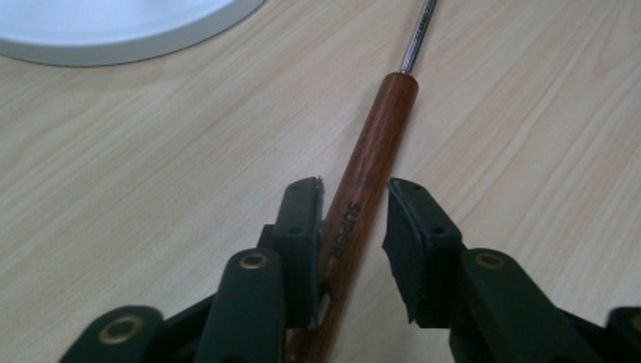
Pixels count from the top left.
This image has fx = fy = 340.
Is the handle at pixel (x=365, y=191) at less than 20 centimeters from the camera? yes
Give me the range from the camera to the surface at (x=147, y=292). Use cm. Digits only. 12.8
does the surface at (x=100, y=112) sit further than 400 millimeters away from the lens no
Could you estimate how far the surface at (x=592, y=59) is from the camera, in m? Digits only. 0.181
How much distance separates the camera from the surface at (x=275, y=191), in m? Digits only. 0.146
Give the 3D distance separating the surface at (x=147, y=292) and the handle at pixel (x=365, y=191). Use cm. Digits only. 9.1
